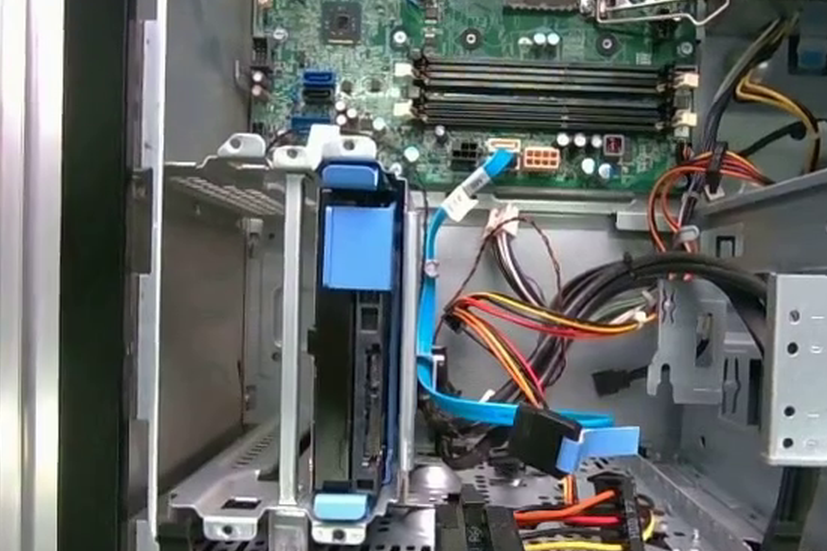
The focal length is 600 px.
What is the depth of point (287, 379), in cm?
19.5
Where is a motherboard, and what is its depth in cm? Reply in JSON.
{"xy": [449, 47], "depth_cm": 33.1}
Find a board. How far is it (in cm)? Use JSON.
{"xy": [329, 17], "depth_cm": 32.9}
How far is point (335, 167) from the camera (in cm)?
18.4
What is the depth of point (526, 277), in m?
0.313
